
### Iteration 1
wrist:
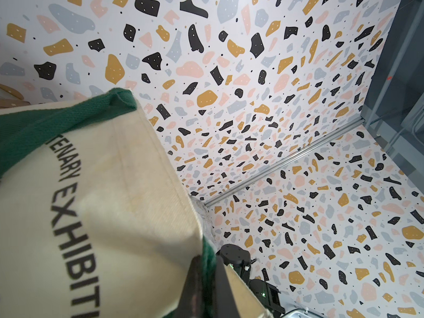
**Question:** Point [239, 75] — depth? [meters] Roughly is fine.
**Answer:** 0.52

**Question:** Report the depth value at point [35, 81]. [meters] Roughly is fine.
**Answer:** 0.37

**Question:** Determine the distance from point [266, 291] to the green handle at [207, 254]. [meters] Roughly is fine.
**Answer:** 0.40


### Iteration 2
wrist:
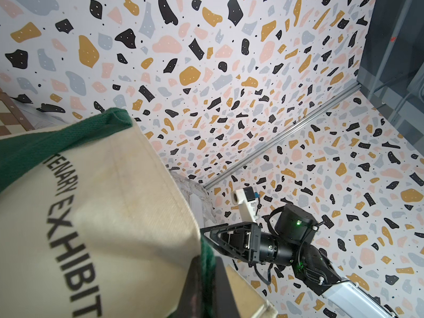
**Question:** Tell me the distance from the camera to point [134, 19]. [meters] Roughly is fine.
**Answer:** 0.38


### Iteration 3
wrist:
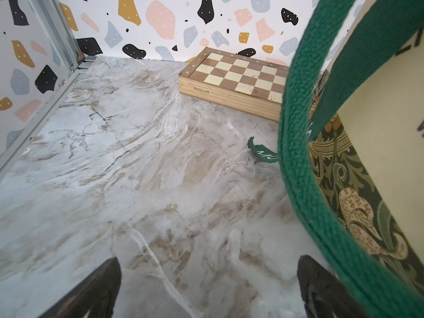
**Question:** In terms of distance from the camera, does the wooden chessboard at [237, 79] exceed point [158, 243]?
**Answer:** yes

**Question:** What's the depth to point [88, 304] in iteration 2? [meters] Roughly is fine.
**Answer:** 0.09

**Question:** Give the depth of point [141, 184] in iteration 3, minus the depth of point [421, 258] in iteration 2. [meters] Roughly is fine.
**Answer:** -0.47

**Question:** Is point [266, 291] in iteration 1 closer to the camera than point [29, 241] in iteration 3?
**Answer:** no

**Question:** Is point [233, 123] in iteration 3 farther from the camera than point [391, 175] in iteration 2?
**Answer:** no

